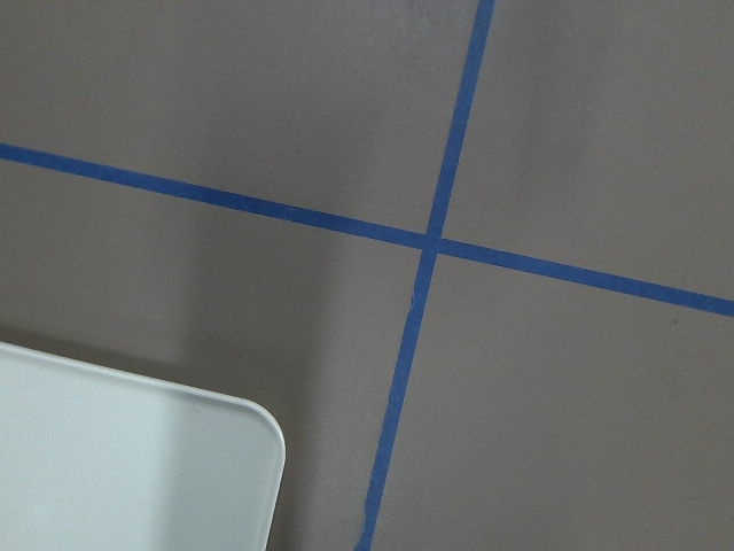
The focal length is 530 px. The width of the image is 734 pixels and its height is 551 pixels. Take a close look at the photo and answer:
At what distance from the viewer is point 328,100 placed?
0.34 metres

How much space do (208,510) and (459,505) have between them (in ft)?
0.55

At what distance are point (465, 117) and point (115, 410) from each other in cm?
29.8

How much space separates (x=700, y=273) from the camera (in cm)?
34.2

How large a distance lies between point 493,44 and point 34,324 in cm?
35.2

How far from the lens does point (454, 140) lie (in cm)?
34.1

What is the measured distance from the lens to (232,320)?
1.145 feet

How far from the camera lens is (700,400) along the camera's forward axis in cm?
34.6

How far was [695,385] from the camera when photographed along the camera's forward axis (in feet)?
1.13

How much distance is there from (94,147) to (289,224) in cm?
13.7

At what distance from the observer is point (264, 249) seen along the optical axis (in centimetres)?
34.7

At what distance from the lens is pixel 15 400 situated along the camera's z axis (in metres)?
0.35

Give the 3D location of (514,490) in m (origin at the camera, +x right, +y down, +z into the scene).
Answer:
(0.098, 0.144, 0.351)

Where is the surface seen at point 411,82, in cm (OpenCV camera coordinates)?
(2.8, -12.3, 33.9)

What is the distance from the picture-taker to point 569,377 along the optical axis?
0.35 meters

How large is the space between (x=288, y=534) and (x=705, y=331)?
30.6cm

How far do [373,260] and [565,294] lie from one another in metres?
0.13

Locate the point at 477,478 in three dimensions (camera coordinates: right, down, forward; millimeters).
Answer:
(73, 136, 351)
